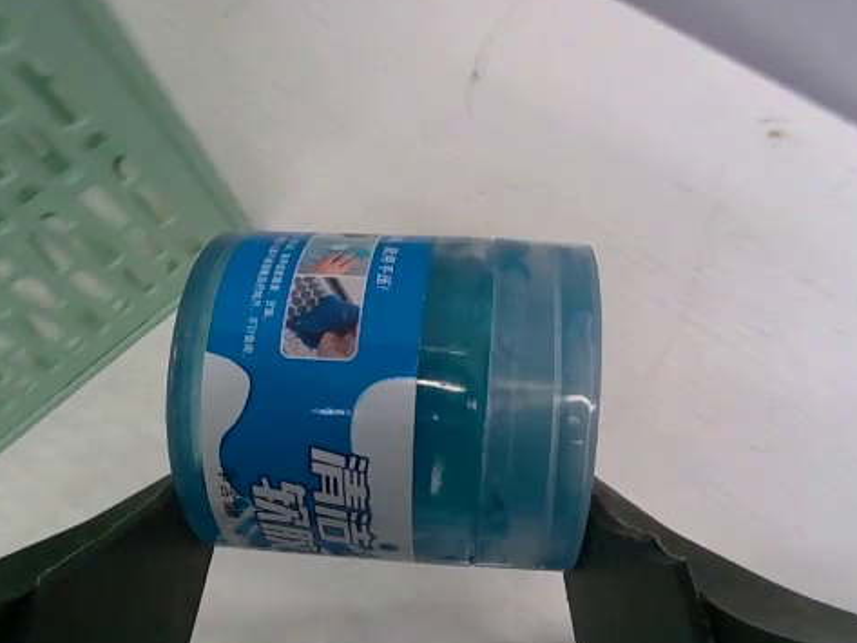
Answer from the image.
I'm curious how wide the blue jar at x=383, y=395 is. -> 6.9 centimeters
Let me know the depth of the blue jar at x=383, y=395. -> 11.1 centimeters
